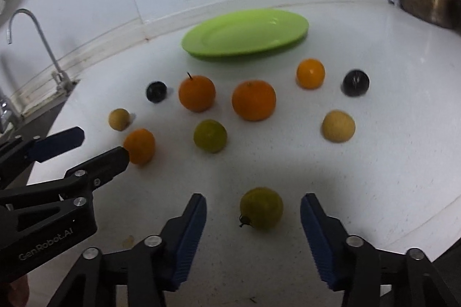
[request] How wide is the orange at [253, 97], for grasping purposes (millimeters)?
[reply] 40
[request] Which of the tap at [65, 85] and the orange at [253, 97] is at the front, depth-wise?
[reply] orange
